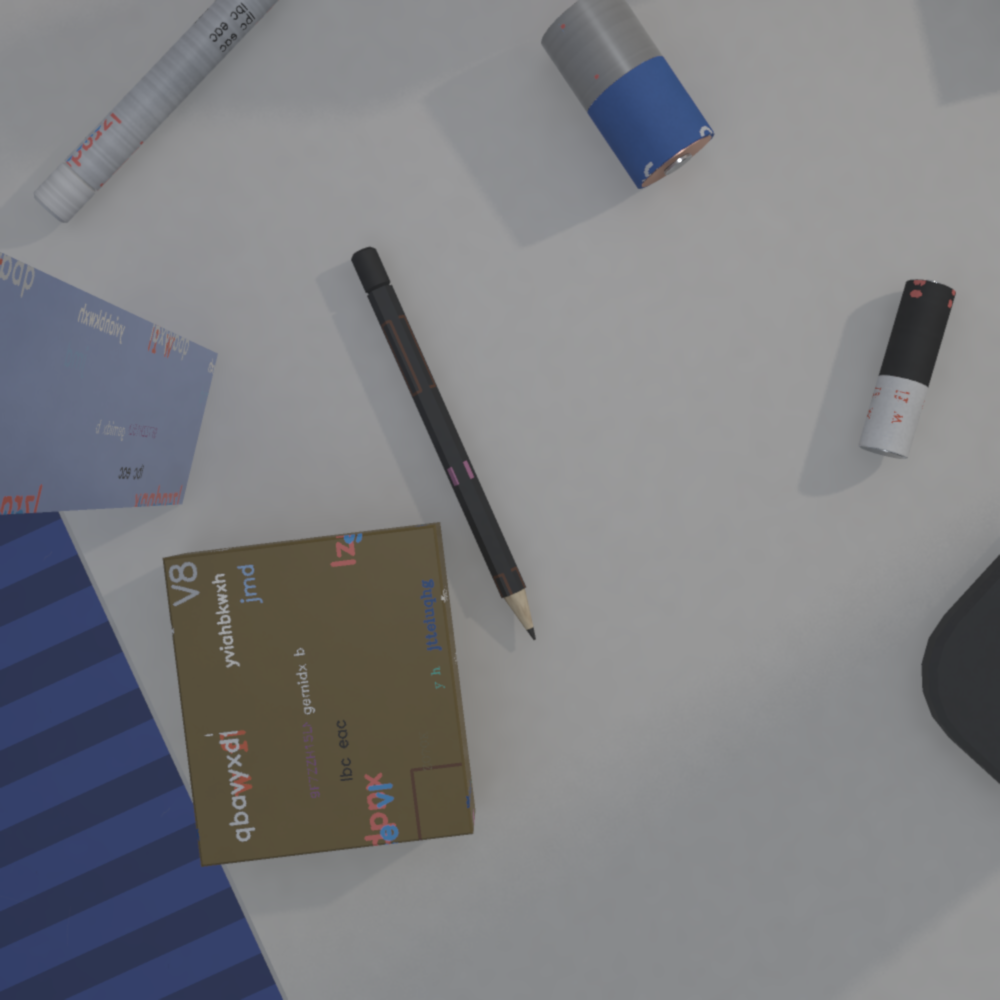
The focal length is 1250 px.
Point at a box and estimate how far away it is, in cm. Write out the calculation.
Pixel: (320, 694)
Edges: (301, 539), (339, 849)
Apparent size = sqrt((339 - 301)^2 + (849 - 539)^2) = 312 px
Real size ≈ 8.6 cm
Distance = focal length * real size / apparent size = 1250 * 8.6 / 312 = 34.5 cm
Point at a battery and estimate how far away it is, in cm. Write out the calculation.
Pixel: (627, 88)
Edges: (587, 111), (664, 60)
Apparent size = sqrt((664 - 587)^2 + (111 - 60)^2) = 92 px
Real size ≈ 2.5 cm
Distance = focal length * real size / apparent size = 1250 * 2.5 / 92 = 34.0 cm
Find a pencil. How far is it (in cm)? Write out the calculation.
Pixel: (443, 433)
Edges: (361, 249), (534, 639)
Apparent size = sqrt((534 - 361)^2 + (639 - 249)^2) = 427 px
Real size ≈ 12.4 cm
Distance = focal length * real size / apparent size = 1250 * 12.4 / 427 = 36.3 cm
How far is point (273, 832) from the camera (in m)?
0.342
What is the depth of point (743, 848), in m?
0.369
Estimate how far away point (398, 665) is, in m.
0.341
